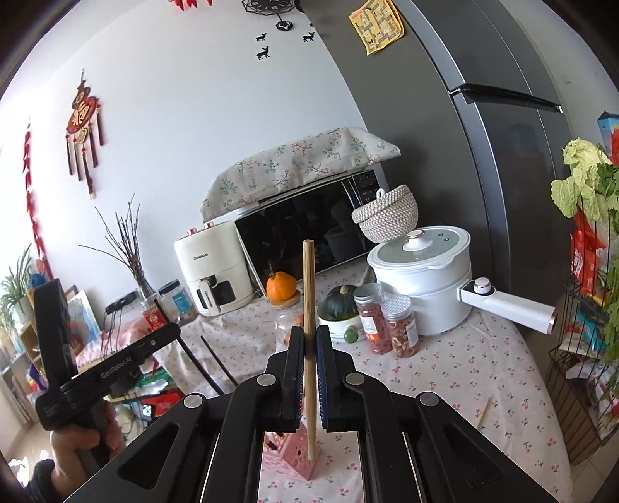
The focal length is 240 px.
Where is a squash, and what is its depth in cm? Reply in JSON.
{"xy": [280, 283], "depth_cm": 58.4}
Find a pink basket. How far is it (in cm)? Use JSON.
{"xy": [289, 461], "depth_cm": 23.6}
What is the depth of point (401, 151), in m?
0.74
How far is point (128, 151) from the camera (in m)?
0.76
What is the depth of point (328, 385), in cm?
7.6
